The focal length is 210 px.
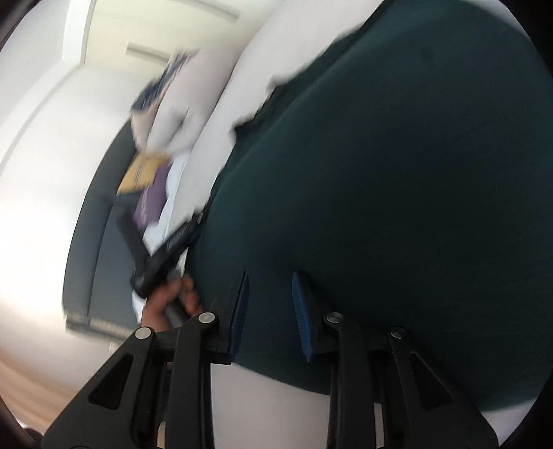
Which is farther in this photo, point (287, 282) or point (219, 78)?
point (219, 78)

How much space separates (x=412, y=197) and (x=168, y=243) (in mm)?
350

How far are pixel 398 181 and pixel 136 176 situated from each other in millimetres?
1602

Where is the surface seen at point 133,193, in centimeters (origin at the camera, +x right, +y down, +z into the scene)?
(-109.1, -27.0, 140.0)

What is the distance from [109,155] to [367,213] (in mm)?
2120

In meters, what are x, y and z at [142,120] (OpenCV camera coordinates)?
(-0.764, -0.632, 0.963)

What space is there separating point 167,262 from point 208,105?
0.965 meters

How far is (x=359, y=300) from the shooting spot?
0.318ft

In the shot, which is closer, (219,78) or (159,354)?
(159,354)

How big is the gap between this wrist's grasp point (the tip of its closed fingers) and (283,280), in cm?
1.3

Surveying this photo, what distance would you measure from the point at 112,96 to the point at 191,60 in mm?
1736

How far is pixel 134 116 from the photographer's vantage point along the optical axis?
930mm

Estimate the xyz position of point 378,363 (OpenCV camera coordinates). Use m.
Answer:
(0.043, 0.055, 0.065)

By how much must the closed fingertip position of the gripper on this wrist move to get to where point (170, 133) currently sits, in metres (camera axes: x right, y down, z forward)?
(-0.594, -0.584, 0.929)

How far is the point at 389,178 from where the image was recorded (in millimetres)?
90

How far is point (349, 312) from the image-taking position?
99 millimetres

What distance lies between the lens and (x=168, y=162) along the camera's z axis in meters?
1.257

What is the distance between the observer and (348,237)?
0.108 m

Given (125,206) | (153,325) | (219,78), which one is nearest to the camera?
(153,325)

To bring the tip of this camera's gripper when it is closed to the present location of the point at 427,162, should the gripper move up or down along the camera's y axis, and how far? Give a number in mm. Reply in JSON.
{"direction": "up", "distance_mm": 66}

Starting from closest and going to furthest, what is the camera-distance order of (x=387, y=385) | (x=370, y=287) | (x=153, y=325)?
(x=387, y=385) < (x=370, y=287) < (x=153, y=325)

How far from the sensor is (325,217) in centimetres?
12.2

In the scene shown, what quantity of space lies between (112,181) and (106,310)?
1.053 meters

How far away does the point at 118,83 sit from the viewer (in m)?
1.666

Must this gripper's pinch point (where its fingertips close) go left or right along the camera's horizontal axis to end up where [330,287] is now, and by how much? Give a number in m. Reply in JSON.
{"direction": "right", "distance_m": 0.031}

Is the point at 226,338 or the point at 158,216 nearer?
the point at 226,338

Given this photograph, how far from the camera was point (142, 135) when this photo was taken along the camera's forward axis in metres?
1.107
